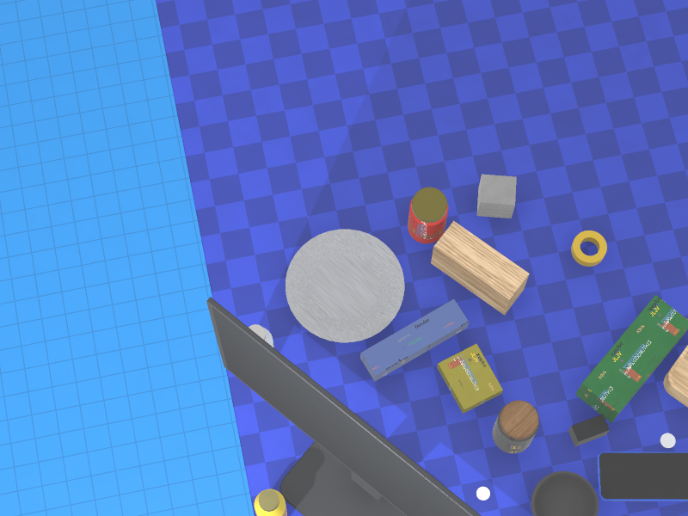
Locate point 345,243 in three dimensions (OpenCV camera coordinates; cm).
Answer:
(0.2, -2.3, 258.1)

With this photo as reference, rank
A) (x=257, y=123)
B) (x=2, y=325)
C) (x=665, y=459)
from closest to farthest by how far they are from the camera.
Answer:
(x=665, y=459), (x=257, y=123), (x=2, y=325)

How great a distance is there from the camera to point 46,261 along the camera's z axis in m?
3.518

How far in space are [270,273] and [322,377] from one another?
195 millimetres

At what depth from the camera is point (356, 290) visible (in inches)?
100.85

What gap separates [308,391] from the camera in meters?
2.077

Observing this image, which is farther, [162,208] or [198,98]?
[162,208]

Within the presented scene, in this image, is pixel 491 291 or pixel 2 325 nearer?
pixel 491 291

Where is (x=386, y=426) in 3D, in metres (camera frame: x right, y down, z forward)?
(0.067, 0.267, 2.492)

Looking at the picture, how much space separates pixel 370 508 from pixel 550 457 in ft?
0.972

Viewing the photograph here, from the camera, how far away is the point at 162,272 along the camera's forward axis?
11.517 ft

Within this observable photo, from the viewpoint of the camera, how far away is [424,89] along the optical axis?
8.800 feet

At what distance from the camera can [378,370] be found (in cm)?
248.5

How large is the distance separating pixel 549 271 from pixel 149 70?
142.4cm

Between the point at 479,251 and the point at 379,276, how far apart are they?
17.6cm

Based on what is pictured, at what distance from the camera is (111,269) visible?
351.2 centimetres

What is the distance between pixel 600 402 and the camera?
2.449 meters
